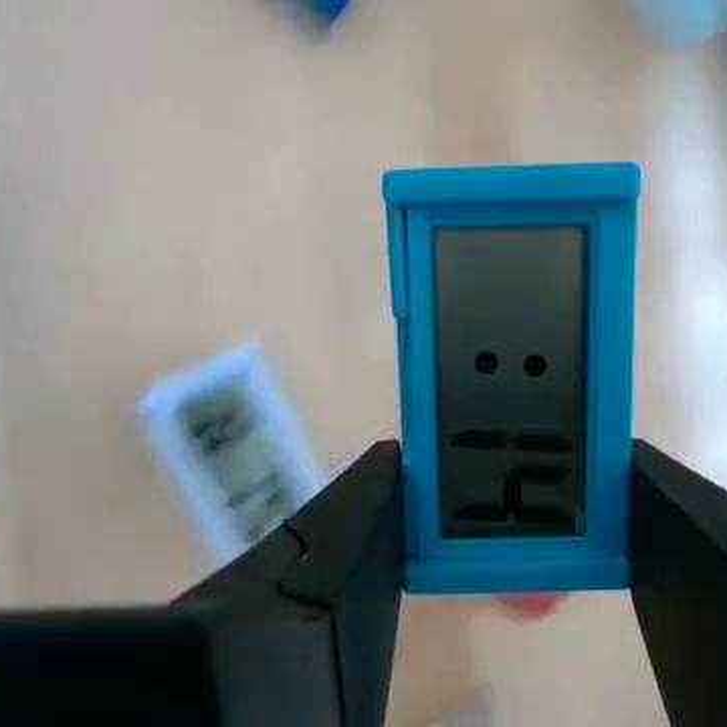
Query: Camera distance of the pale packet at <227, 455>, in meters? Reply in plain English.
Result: Looking through the camera, the pale packet at <227, 455> is about 0.190 meters away.
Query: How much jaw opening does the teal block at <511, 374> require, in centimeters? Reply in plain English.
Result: The breadth of the teal block at <511, 374> is about 3.2 centimeters.
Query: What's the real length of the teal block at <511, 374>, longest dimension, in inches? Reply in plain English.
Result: Measured end to end, the teal block at <511, 374> is approximately 2.3 inches.
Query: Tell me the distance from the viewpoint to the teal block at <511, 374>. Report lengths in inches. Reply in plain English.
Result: In camera coordinates, the teal block at <511, 374> has a depth of 3.6 inches.
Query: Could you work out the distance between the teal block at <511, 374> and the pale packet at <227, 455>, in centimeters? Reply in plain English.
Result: Measured in 3D, the distance from the teal block at <511, 374> to the pale packet at <227, 455> is 12.6 centimeters.
